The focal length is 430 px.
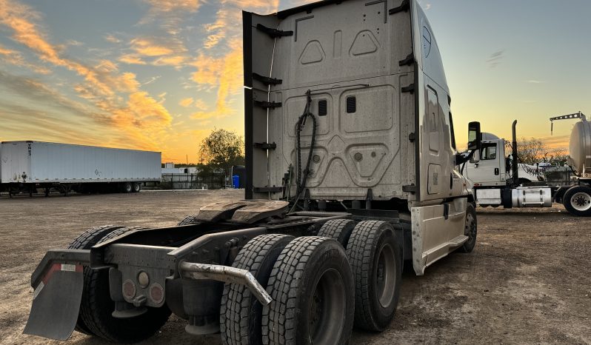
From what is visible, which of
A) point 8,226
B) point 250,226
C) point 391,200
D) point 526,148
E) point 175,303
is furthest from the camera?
point 526,148

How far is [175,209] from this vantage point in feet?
60.4

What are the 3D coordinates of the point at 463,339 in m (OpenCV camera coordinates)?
(1.44, 1.43, 3.71)

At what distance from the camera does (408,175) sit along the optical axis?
5.09m

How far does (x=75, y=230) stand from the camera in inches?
452

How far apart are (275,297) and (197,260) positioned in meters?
0.57

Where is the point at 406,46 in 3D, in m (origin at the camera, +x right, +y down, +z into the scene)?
(1.33, -1.52, 5.20)

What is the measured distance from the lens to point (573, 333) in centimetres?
386

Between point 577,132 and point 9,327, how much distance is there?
17.2m

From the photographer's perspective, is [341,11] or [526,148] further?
[526,148]

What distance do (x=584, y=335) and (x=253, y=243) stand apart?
3.14 m

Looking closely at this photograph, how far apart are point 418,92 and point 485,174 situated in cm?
1298

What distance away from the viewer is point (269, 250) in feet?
9.32

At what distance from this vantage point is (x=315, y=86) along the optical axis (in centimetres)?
564

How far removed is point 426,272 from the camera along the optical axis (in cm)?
641

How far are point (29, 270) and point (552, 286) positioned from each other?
7401mm

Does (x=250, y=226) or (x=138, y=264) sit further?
(x=250, y=226)

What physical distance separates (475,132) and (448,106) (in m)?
0.55

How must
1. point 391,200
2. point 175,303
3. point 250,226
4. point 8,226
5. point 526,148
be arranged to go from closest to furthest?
1. point 175,303
2. point 250,226
3. point 391,200
4. point 8,226
5. point 526,148

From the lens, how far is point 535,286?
552cm

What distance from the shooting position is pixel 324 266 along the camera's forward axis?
2920 mm

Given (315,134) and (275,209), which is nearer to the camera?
(275,209)

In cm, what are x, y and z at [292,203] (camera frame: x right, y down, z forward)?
(-3, 41, 566)
